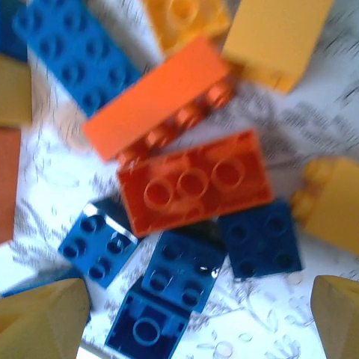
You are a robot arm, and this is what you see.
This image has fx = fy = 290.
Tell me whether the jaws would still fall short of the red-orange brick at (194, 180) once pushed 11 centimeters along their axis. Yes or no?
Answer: no
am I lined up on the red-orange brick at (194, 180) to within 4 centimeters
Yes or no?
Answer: yes
